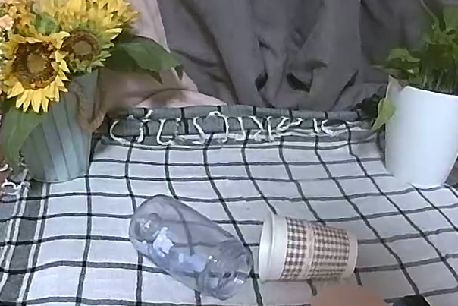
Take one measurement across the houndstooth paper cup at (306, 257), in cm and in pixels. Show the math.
Physical size ~ 5.9 cm
Endpoints: (306, 278), (308, 221)
Apparent size = sqrt((308 - 306)**2 + (278 - 221)**2) = 57 px
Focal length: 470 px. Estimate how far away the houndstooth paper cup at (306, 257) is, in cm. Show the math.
Depth = focal length * physical size / apparent size = 470 * 5.9 / 57 = 48.6 cm
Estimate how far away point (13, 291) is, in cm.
45.7
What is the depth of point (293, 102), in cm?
80.2
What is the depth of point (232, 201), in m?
0.626
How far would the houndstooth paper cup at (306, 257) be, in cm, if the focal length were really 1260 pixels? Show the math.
Depth = focal length * physical size / apparent size = 1260 * 5.9 / 57 = 130.4 cm
